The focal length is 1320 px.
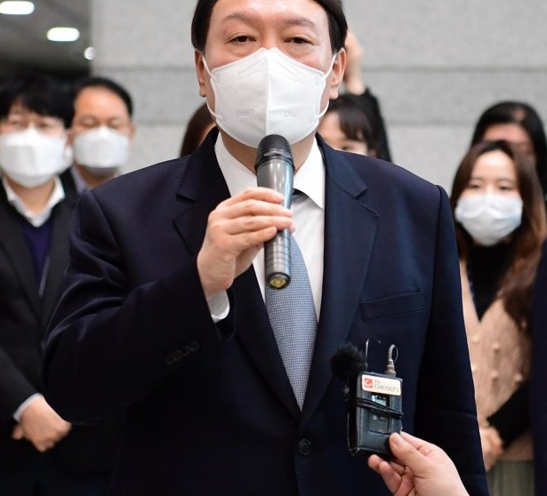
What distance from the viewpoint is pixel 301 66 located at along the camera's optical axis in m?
1.97

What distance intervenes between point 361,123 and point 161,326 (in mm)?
2095

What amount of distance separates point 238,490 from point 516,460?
2027 mm

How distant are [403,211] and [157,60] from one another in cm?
351

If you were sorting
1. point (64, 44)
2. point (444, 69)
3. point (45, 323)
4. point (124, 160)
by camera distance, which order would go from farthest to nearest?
1. point (64, 44)
2. point (444, 69)
3. point (124, 160)
4. point (45, 323)

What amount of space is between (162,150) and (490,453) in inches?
90.5

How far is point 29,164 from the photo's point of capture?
404 centimetres

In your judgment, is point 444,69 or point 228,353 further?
point 444,69

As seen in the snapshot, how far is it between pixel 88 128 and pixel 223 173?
2.55 m

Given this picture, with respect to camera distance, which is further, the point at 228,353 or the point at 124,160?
the point at 124,160

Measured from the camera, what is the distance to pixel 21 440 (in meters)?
3.78

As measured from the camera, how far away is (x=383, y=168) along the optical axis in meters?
2.09

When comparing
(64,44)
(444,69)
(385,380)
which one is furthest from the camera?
(64,44)

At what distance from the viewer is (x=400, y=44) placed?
5434 mm

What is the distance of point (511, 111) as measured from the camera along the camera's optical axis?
453cm

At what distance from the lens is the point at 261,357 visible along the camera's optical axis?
1.86 metres

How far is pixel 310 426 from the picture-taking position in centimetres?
185

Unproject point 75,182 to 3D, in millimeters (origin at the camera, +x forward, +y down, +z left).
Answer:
(4413, -218, 662)

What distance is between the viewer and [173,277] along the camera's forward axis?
1.75 meters

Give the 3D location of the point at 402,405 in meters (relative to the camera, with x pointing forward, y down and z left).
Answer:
(1.91, 0.23, -0.19)

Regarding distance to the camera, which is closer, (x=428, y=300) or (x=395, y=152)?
(x=428, y=300)

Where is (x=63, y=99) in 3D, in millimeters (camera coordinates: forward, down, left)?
(4327, -486, 686)

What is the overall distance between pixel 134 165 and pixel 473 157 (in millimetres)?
1915
